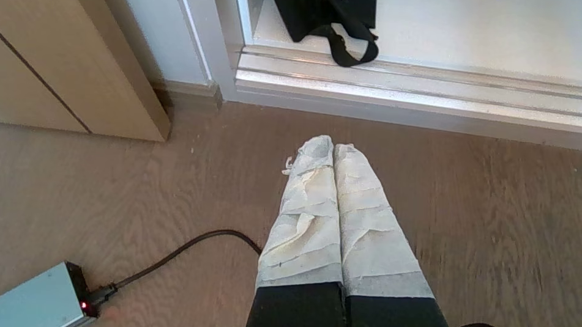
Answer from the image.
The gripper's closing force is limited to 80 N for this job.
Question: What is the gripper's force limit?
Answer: The closing force limit is 80 N.

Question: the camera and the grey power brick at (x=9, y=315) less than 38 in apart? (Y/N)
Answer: Y

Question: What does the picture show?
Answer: Two gripper fingers wrapped in whitish tape point over a brown floor toward a white-framed doorway with a black strapped item in it, with a cabled box at the lower left and a light wood cabinet at the upper left.

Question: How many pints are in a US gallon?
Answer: There are 8 US pints in a US gallon.

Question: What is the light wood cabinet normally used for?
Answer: Storing things

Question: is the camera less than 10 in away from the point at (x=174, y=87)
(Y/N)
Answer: N

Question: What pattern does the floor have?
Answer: Woodgrain

